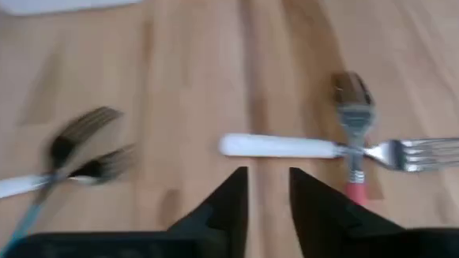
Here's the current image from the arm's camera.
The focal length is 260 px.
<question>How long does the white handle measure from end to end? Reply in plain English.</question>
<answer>Tip to tip, the white handle measures about 9.3 centimeters.</answer>
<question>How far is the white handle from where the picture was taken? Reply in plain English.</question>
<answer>The distance from the camera to the white handle is 19.1 centimeters.</answer>
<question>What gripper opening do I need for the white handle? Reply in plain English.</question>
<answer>The span of the white handle from edge to edge is 1.5 centimeters.</answer>
